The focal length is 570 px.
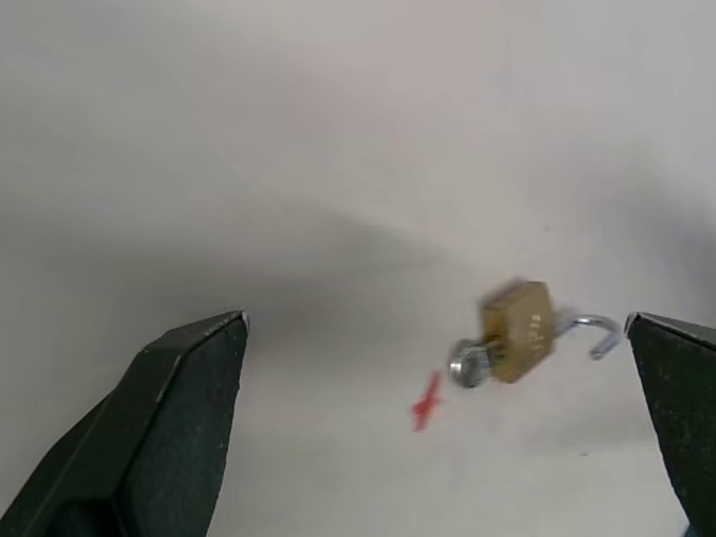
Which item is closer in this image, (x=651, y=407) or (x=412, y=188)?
(x=651, y=407)

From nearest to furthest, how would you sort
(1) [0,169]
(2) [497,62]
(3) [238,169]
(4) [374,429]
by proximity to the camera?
(1) [0,169]
(3) [238,169]
(4) [374,429]
(2) [497,62]

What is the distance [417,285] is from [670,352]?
0.200 ft

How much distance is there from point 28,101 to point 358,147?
2.37 inches

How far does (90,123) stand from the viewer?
87mm

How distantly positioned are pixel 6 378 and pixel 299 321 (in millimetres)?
49

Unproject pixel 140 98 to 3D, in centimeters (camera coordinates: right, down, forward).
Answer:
(-3.4, -2.6, 9.2)

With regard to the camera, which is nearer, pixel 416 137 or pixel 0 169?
pixel 0 169

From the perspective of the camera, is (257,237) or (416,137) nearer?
(257,237)

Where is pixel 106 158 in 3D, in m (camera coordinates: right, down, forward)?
(-0.038, -0.017, 0.089)

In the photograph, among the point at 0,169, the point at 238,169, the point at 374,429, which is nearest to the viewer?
the point at 0,169

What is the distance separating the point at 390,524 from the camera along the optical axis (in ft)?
0.437

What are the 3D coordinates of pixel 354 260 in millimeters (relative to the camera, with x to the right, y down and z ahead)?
(-1, -2, 121)

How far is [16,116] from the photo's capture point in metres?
0.081

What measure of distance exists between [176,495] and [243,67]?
0.233ft

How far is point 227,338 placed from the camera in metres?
0.095

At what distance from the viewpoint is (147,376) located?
0.073 metres

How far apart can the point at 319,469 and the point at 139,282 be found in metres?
0.051

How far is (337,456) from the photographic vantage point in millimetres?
118

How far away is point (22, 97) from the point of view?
0.266ft

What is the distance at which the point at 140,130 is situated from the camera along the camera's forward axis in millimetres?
92

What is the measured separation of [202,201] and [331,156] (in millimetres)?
29

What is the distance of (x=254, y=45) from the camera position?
104 mm
